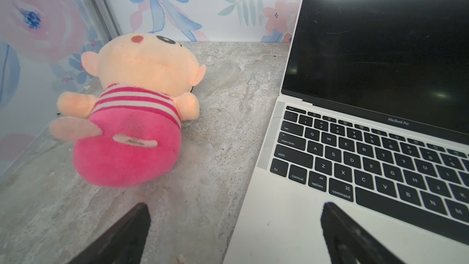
the laptop seen at (381, 139) lateral offset from the gripper axis: Right by 170 millimeters.
forward end effector travel left to the laptop seen at (381, 139): 111 millimeters.
